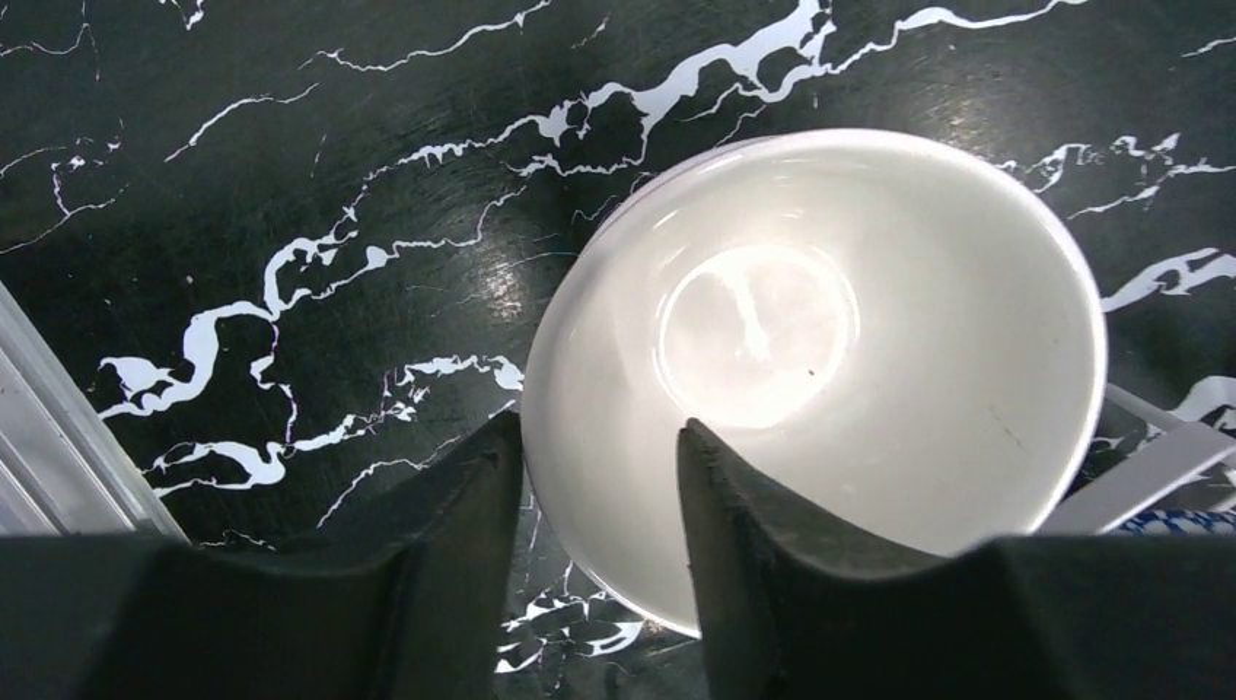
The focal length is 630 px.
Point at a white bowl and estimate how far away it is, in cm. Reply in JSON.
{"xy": [830, 295], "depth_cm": 17.0}
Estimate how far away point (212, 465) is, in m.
0.225
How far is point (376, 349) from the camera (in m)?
0.208
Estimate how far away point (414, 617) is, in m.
0.072
